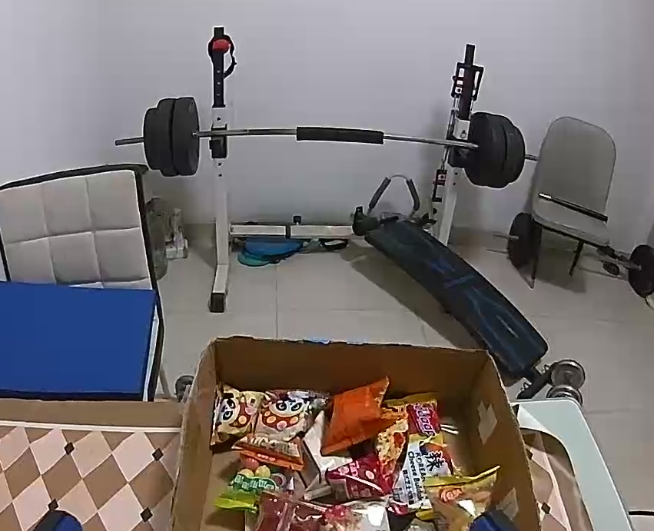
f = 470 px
**Question:** Distance of the surface at (446,121) from the lens? Measure in feet. A rough figure will do.
**Answer:** The surface at (446,121) sits about 7 feet away.

**Question:** Tell me how far into the scene the surface at (198,15) sits, measured from the camera. Measure in feet. A rough figure will do.
**Answer:** It's roughly 6 feet from the lens.

**Question:** camera distance: the surface at (134,227) less than the surface at (187,222)?
**Answer:** yes

**Question:** Tell me the distance from the viewpoint to the surface at (68,94). Measure in feet. A rough figure will do.
**Answer:** It's roughly 4 feet from the lens.

**Question:** Depth estimate for the surface at (572,335), please. Measure in feet. A rough figure will do.
**Answer:** 6 feet.

**Question:** Distance from camera to the surface at (294,332): does it exceed 4 feet?
**Answer:** yes

